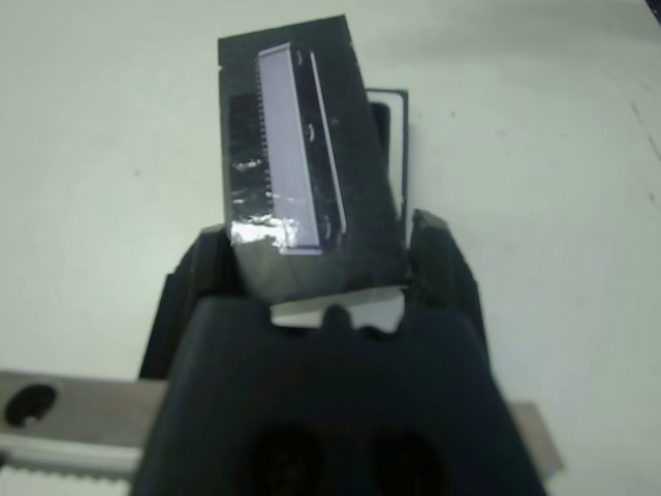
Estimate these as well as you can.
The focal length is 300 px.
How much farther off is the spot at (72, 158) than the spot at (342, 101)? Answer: 8.8 centimetres.
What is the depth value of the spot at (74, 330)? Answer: 14.7 centimetres.
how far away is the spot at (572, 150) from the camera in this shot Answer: 17.2 centimetres.
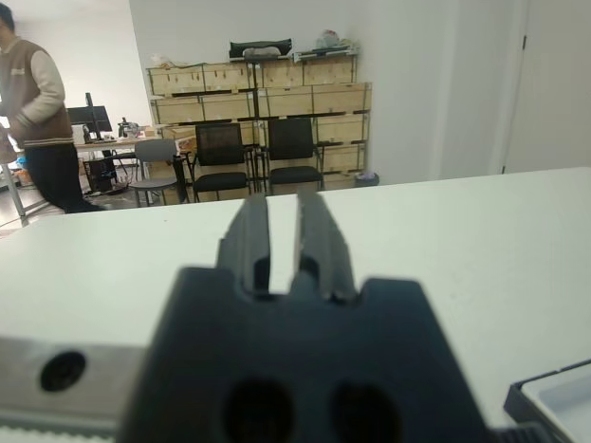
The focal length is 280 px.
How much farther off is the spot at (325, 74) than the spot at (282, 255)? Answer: 241.0 centimetres.
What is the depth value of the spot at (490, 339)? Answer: 24.6 centimetres.
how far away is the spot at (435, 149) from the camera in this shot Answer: 248.5 centimetres.
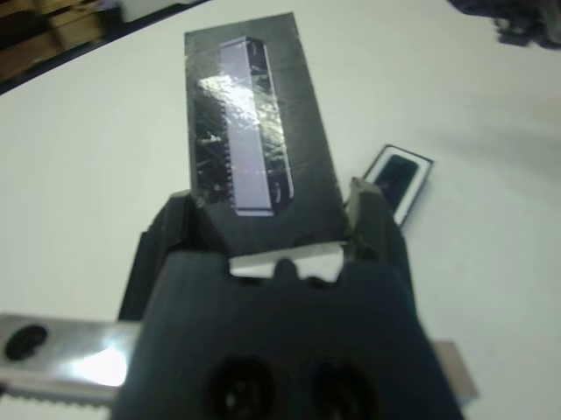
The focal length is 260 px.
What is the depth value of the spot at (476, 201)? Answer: 25.6 centimetres.
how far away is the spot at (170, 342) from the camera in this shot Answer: 4.3 centimetres.
